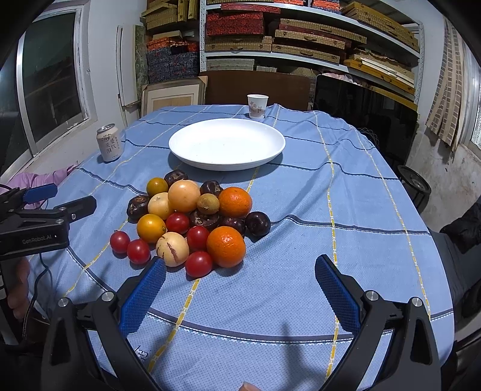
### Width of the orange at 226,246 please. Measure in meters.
0.038 meters wide.

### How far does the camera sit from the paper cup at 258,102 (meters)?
0.548 meters or so.

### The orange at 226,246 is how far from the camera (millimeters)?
Its depth is about 182 millimeters.

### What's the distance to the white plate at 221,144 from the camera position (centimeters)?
41.8 centimeters from the camera.

